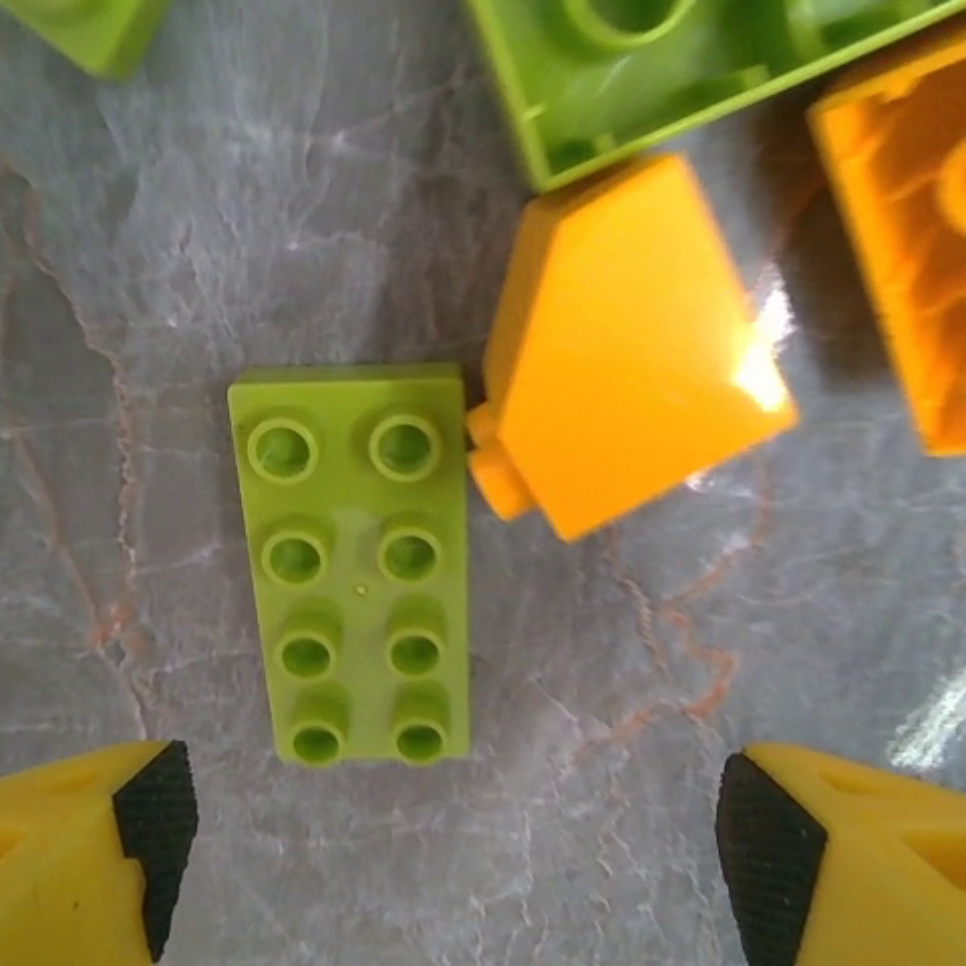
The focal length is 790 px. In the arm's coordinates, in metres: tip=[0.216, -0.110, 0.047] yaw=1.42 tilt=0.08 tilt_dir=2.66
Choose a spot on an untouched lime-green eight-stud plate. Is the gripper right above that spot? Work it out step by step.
Untouched lime-green eight-stud plate: pixel (351, 562)
Going straight down, the gripper lands at: (453, 649)
Gap right in the picture ≈ -0.014 m
Gap up in the picture ≈ 0.014 m
Picture right, in the arm's axes = (cos(yaw), sin(yaw)) = (cos(1.42), sin(1.42)) = (0.150, 0.989)
Picture up, in the arm's axes = (-sin(yaw), cos(yaw)) = (-0.989, 0.150)
Move = gap right · picture right + gap up · picture up = -0.014 · (0.150, 0.989) + 0.014 · (-0.989, 0.150) = (-0.016, -0.012) m
Target = tip + move = (0.216, -0.110) + (-0.016, -0.012) = (0.200, -0.122) m
Length of the move = √((-0.016)² + (-0.012)²) = 0.02000 m
Lined up (within 0.02 m)? 0.02000 ≥ 0.02, so no
